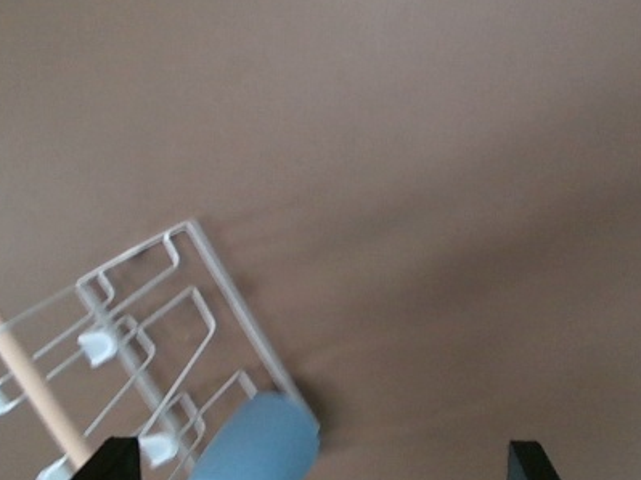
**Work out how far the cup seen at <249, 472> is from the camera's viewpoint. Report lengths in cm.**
About 45.4 centimetres.

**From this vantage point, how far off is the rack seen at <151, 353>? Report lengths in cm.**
About 58.8 centimetres.

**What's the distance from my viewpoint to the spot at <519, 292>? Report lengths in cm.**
About 49.0 centimetres.

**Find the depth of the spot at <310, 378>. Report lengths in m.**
About 0.560 metres.

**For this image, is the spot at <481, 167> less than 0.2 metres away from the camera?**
No.

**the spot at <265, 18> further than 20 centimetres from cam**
Yes.

